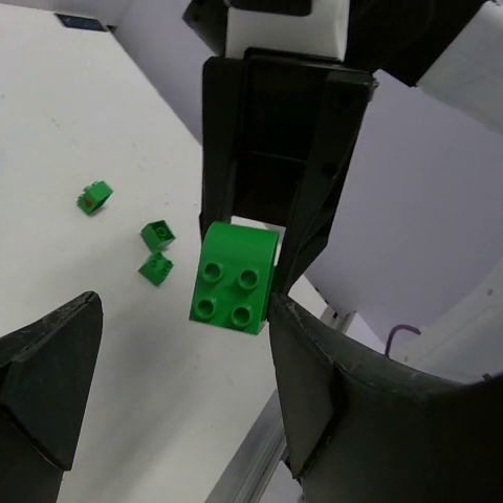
Prompt: A person stands opposite the camera, facing it. Is 'reach left from the green brick located at (156,235)' the right advice for getting the green lego located at (235,272)?
Response: yes

Prompt: If we keep only the pixel columns to the left of the green lego located at (235,272)'s center, is the green brick located at (156,235)'s center kept?
Response: yes

